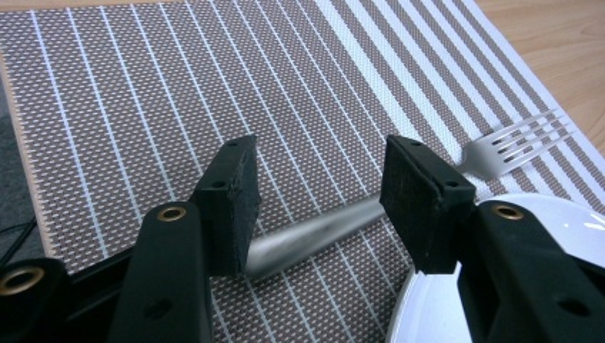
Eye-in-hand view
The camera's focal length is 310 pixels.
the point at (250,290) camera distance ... 11.3 centimeters
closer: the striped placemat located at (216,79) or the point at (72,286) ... the point at (72,286)
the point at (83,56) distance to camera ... 13.1 centimeters
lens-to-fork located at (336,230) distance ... 12.9 centimeters
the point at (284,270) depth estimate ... 11.9 centimeters
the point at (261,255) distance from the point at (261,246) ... 0.3 centimeters
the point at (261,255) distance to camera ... 11.3 centimeters
